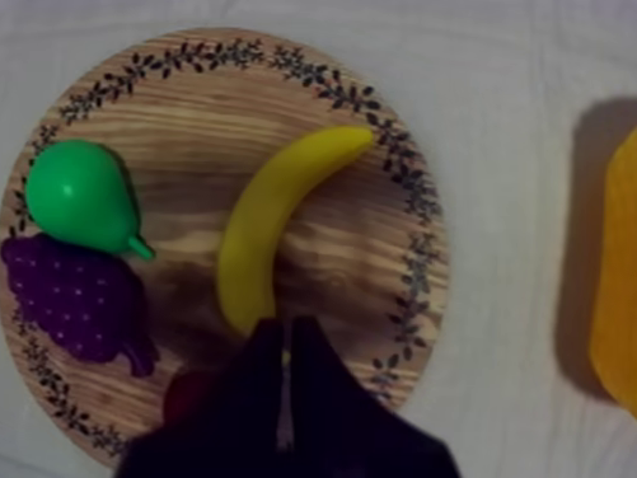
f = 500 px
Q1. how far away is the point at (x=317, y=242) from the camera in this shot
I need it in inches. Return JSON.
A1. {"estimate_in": 12}

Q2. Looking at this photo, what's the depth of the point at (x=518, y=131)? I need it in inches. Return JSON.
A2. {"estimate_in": 12}

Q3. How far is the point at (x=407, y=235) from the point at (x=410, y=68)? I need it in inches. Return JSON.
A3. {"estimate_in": 4}

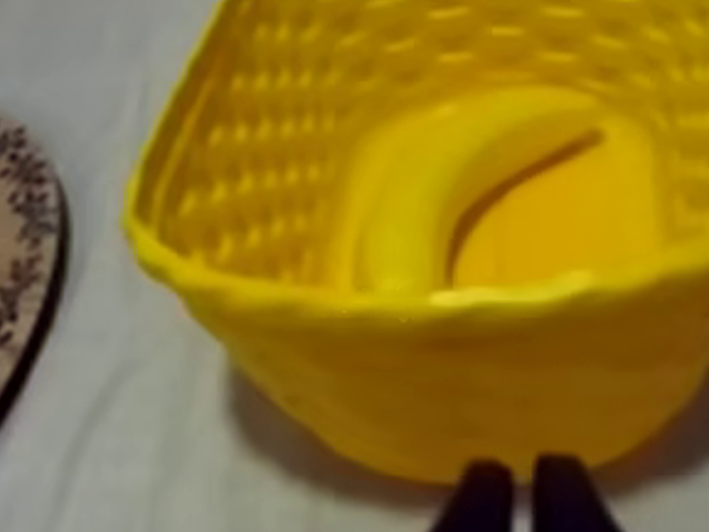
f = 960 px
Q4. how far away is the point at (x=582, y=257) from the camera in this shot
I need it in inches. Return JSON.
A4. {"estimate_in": 14}

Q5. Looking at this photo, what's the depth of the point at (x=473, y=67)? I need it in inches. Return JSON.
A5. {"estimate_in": 16}

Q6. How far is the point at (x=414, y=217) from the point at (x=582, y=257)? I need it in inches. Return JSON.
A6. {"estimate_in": 3}

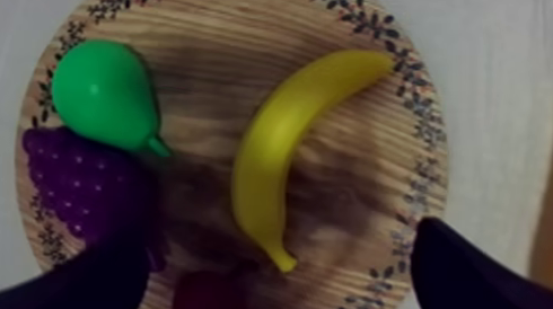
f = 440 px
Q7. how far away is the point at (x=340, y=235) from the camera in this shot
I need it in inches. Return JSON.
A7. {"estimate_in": 11}

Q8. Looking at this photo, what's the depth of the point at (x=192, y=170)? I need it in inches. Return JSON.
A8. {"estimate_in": 11}

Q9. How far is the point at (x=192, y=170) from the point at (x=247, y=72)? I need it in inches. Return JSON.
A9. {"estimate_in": 3}

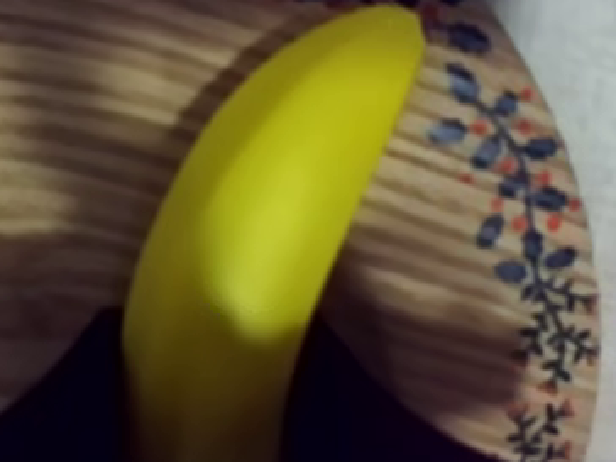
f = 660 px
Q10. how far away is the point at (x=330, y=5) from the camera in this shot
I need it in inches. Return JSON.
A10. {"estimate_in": 5}

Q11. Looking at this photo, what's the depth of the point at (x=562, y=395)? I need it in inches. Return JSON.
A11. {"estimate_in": 6}

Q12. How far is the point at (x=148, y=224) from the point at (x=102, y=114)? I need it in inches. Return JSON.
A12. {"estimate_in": 1}

